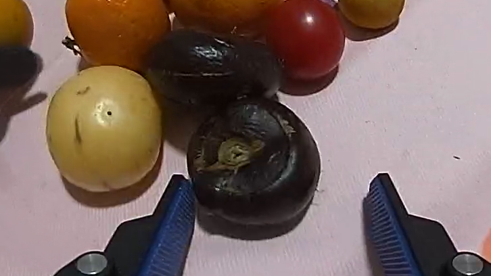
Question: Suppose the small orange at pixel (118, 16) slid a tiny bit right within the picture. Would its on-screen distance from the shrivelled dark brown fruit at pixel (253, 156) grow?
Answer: no

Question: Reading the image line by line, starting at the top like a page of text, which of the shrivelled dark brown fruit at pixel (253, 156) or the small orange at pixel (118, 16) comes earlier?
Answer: the small orange

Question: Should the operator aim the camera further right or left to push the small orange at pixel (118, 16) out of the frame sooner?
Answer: right

